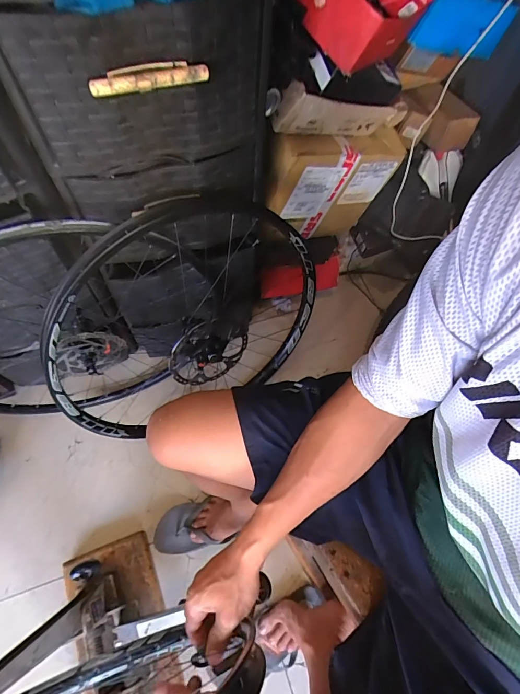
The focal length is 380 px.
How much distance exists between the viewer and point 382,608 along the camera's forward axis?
492 millimetres

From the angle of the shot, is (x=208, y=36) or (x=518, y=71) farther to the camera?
(x=518, y=71)

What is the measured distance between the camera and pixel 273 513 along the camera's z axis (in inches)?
17.10

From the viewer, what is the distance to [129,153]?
542mm

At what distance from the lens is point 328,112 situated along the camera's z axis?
2.200ft

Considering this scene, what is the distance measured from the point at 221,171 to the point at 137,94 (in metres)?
0.180

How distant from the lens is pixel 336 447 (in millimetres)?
416

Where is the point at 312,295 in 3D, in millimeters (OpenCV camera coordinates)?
(124, -122, 900)

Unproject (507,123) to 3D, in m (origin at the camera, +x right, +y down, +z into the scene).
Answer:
(0.513, -0.463, 0.789)

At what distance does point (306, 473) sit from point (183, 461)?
16.7 cm

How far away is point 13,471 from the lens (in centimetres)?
95.0

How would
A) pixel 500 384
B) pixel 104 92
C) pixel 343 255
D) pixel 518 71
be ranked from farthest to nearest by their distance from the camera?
1. pixel 343 255
2. pixel 518 71
3. pixel 104 92
4. pixel 500 384

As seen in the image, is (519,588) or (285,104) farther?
(285,104)

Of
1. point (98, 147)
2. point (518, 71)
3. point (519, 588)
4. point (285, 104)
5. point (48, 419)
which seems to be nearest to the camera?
point (519, 588)

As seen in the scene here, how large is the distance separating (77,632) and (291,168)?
89.1cm

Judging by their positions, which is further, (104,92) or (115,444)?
(115,444)

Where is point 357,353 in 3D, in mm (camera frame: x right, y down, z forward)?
(293, 20, 1145)

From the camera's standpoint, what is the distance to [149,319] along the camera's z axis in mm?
876

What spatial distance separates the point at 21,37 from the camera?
40.5 centimetres

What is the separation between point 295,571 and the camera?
35.00 inches

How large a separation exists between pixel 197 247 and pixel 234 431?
42.7 cm

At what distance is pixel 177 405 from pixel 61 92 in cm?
41.0

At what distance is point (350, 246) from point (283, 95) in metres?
0.552
